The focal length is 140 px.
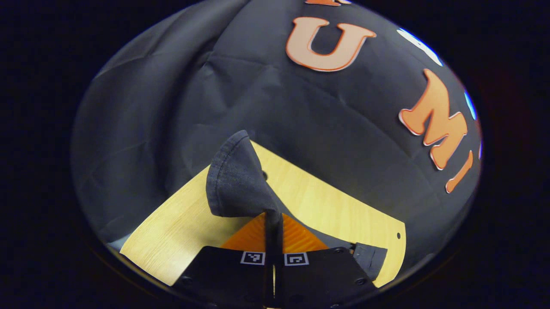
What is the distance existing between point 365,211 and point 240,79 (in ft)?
2.386

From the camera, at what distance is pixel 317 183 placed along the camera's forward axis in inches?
17.28

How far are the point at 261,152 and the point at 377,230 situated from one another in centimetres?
56.9

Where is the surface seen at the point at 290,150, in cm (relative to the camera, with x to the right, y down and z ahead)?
(5.8, -2.6, 49.3)

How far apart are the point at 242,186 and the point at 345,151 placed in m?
0.371

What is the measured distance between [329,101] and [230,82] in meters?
0.354

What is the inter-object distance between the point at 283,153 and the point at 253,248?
44.6 centimetres

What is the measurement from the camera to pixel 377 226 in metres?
0.366

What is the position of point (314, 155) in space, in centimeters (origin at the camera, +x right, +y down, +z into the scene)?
(13.9, -0.8, 45.9)

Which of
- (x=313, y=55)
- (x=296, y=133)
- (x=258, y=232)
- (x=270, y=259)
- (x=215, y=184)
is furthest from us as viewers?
(x=296, y=133)

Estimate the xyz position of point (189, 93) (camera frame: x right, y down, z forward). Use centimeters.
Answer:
(-34.7, -29.6, 42.5)

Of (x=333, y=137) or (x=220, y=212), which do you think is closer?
(x=220, y=212)

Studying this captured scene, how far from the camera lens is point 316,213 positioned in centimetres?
34.4

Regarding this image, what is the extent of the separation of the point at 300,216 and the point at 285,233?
254mm

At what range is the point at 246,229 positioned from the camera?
0.106 metres

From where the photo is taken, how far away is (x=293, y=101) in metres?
0.400

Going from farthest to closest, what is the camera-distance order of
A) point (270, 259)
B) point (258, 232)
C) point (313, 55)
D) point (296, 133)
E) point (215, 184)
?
point (296, 133), point (313, 55), point (215, 184), point (258, 232), point (270, 259)

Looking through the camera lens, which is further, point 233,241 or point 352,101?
point 352,101

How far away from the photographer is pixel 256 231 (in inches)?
4.06

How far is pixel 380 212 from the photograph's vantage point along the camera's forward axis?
0.447m

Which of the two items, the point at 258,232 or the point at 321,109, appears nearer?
the point at 258,232

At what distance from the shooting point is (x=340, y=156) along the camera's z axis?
41.8 cm

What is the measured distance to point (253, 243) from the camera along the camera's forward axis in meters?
0.084
